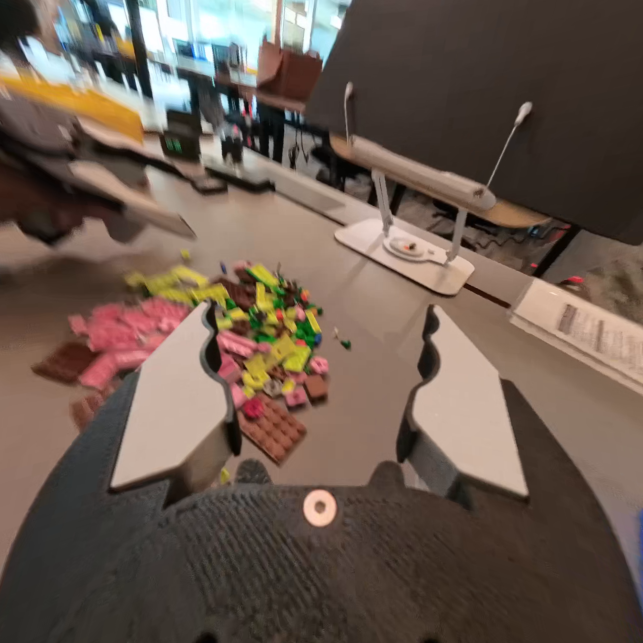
What's the depth to the white sheet holder at pixel (584,334) in millimeters?
approximately 391 mm
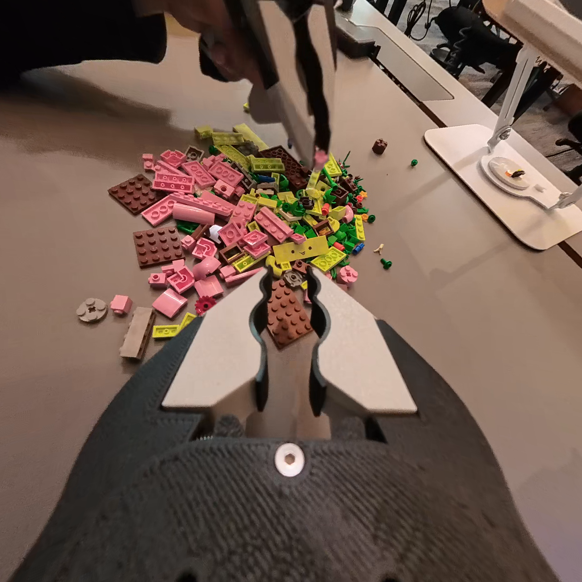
What's the depth to pixel (40,323) in millimeters?
approximately 153 mm
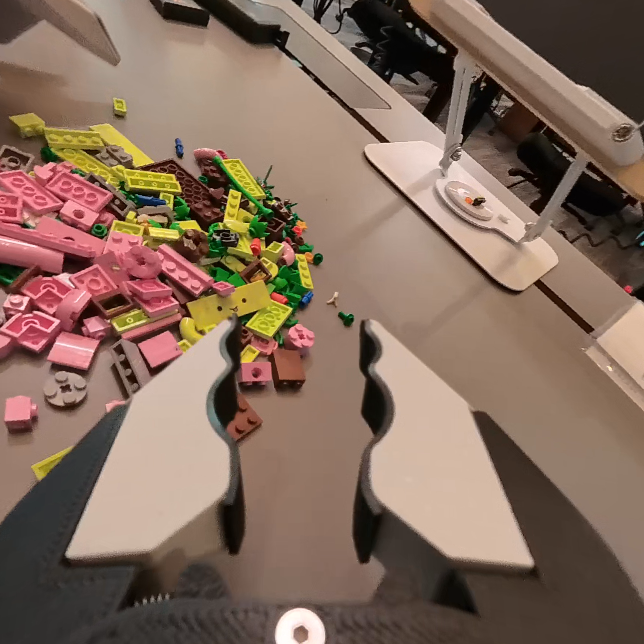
What's the depth to the small brown brick at pixel (288,368) in millimeters?
approximately 215 mm
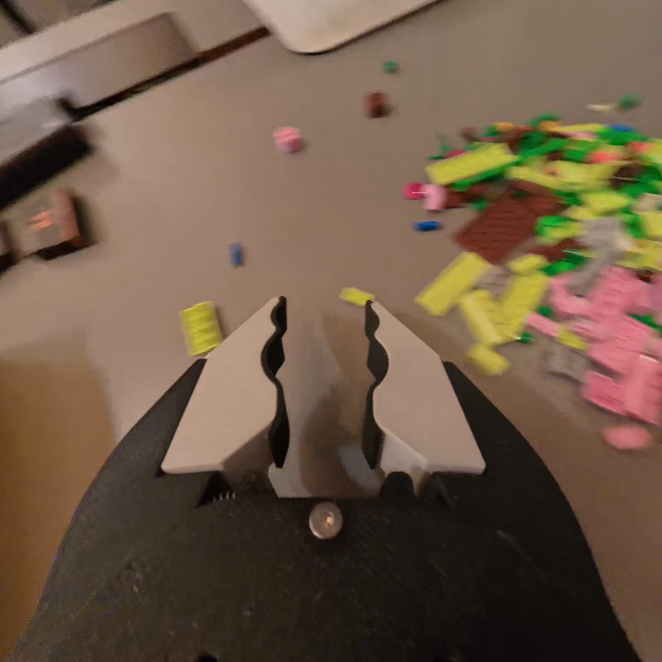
What's the depth to pixel (429,19) in millimeters?
approximately 259 mm
